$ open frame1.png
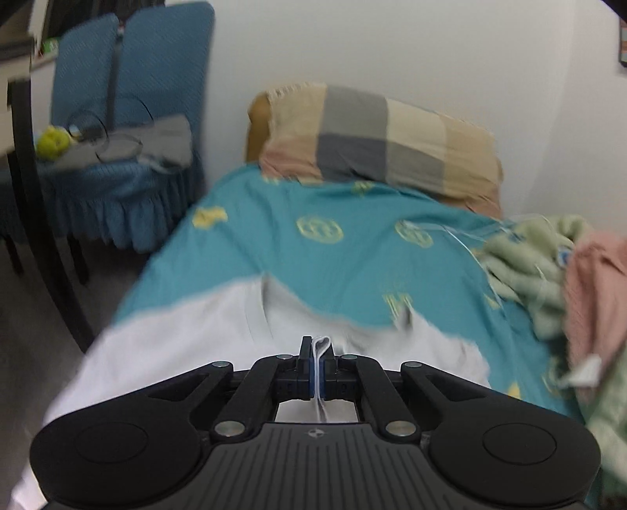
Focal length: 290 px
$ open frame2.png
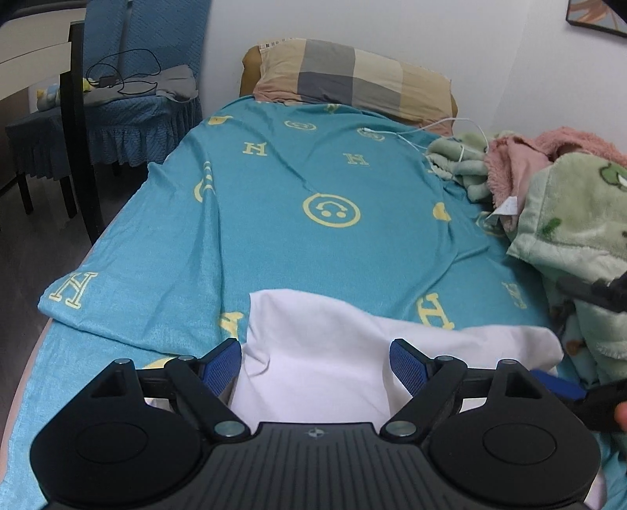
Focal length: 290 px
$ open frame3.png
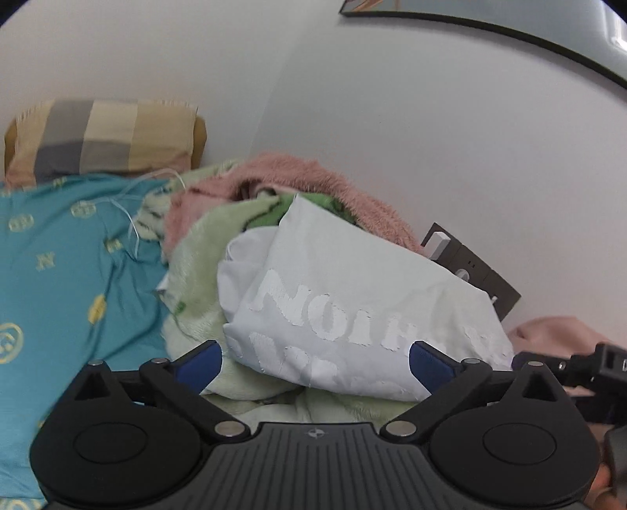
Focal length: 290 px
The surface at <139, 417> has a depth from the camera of 6 cm.
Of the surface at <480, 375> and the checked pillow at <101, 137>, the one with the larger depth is the checked pillow at <101, 137>.
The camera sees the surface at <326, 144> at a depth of 87 cm.
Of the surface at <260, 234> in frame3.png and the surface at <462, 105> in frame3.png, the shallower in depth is the surface at <260, 234> in frame3.png.
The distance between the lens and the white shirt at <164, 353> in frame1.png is 22 cm.
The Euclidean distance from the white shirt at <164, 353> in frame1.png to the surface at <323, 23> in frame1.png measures 96 cm.
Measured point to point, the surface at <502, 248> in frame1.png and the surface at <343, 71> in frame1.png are 69 cm apart.
